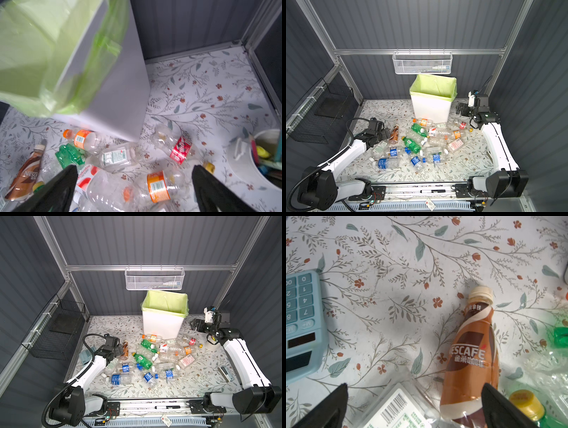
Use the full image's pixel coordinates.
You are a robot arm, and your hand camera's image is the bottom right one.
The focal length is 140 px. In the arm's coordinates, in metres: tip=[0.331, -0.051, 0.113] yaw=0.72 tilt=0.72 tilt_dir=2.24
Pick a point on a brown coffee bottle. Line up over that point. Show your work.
Brown coffee bottle: at (473, 356)
Where the gripper would land: (409, 371)
Gap right in the picture ≈ 0.070 m
Gap up in the picture ≈ 0.020 m
Picture right, in the arm's axes = (cos(yaw), sin(yaw)) = (cos(0.72), sin(0.72)) = (0.752, 0.659)
Picture up, in the arm's axes = (-sin(yaw), cos(yaw)) = (-0.659, 0.752)
Move = gap right × picture right + gap up × picture up = 0.070 × (0.752, 0.659) + 0.020 × (-0.659, 0.752) = (0.039, 0.061) m
Goal = tip + move = (0.331, -0.051) + (0.039, 0.061) = (0.370, 0.010) m
Length of the move = √(0.039² + 0.061²) = 0.072 m
Already lined up (within 0.02 m)? 0.072 ≥ 0.02, so no
